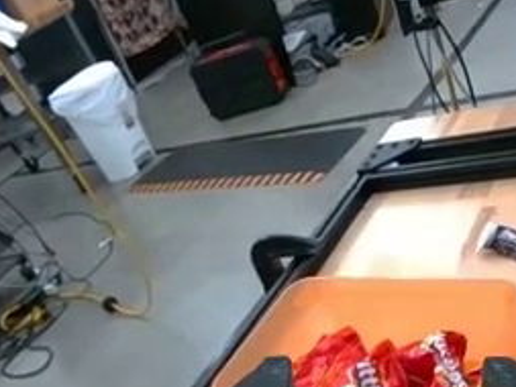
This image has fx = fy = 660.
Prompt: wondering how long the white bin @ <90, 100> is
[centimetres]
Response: 62.8 centimetres

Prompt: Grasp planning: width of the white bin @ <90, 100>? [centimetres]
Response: 40.7 centimetres

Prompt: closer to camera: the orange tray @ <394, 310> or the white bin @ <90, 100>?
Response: The orange tray

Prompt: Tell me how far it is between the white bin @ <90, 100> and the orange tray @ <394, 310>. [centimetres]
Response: 376.7 centimetres

